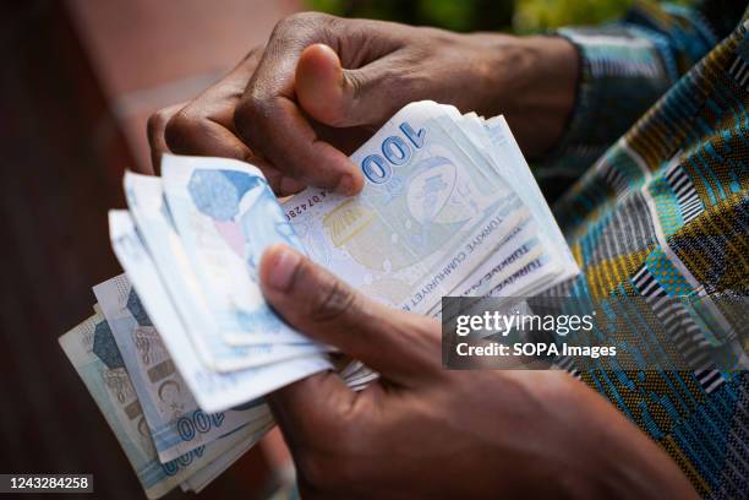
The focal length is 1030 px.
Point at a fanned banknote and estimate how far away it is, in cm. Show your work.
Pixel: (162, 379)
Edge pixels: (98, 286), (203, 443)
Apparent size = sqrt((203 - 98)^2 + (443 - 286)^2) = 189 px
Real size: about 6.6 cm
Distance from the camera = focal length * real size / apparent size = 1030 * 6.6 / 189 = 36.0 cm
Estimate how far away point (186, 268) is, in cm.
31.7
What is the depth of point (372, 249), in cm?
36.7
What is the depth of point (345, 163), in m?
0.363
